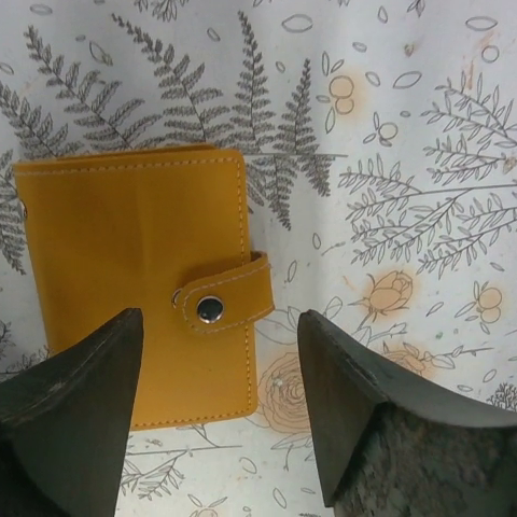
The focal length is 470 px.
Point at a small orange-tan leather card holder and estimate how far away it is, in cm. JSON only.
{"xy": [136, 223], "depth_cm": 15.9}
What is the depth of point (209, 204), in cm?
16.0
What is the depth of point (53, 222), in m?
0.157
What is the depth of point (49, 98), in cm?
16.2
